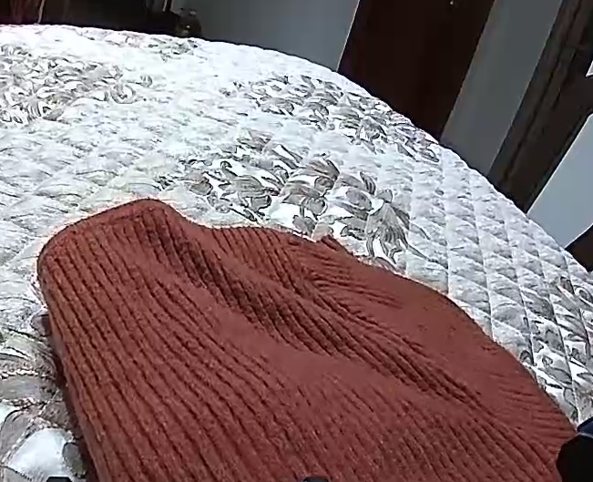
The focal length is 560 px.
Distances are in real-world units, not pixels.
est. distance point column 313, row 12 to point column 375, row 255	2.43 m
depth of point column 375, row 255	0.33 m
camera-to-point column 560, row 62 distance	2.62 m
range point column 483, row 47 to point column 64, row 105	2.98 m
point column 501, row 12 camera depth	2.76 m
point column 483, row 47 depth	2.91 m
